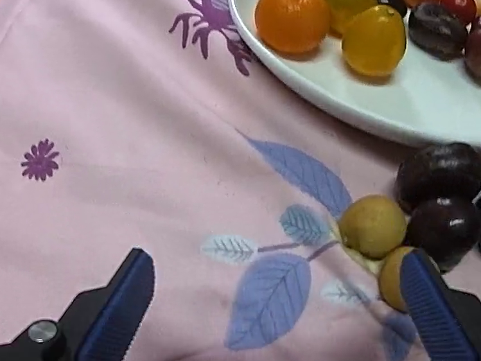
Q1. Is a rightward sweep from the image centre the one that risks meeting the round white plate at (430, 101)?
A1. yes

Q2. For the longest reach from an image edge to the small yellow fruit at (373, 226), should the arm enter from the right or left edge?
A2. left

